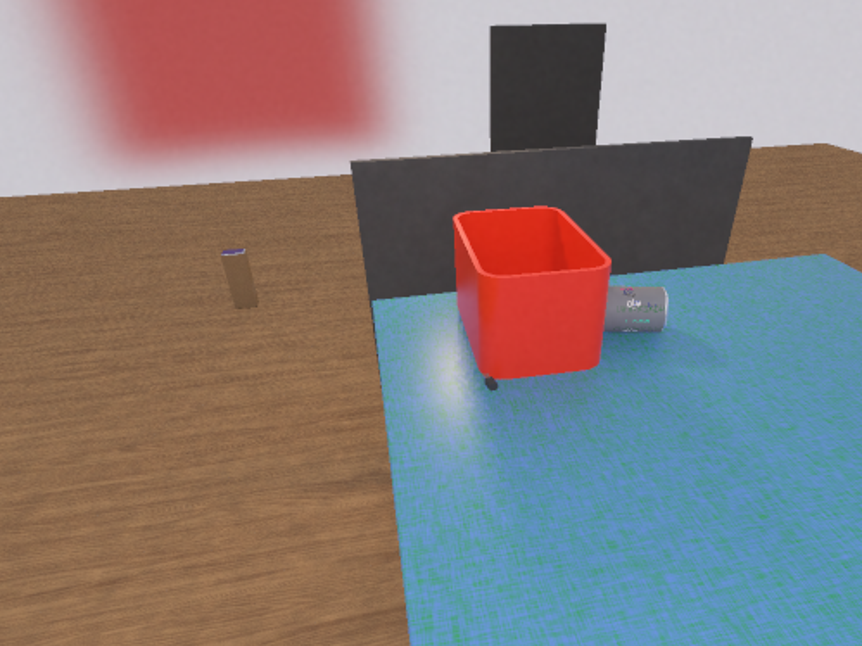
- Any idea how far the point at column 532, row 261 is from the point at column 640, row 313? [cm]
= 24.3
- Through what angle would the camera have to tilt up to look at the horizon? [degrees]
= 28
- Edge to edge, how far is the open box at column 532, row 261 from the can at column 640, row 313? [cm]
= 1.2
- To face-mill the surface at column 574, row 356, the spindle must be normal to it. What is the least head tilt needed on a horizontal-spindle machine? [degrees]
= 0
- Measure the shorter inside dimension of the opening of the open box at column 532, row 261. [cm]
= 17.3
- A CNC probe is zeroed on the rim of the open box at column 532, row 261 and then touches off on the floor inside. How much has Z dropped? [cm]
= 15.0
